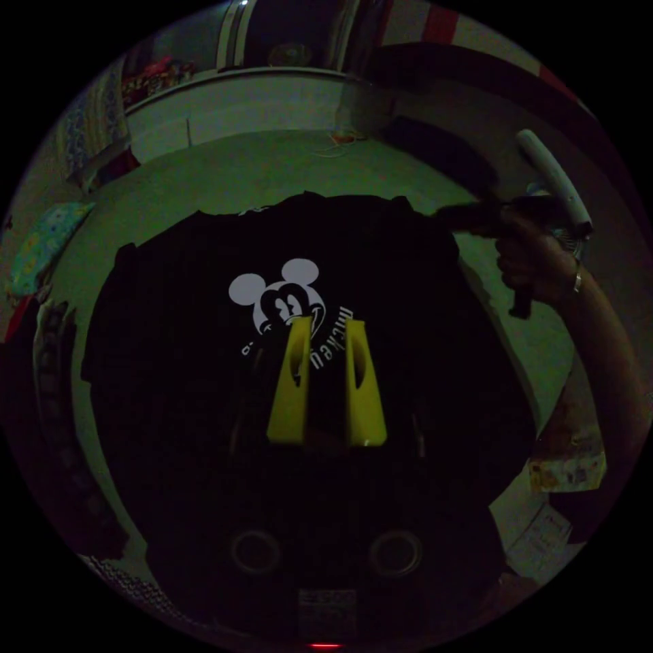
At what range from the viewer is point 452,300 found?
0.345m

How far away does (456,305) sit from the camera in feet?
1.121

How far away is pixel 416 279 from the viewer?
359 mm
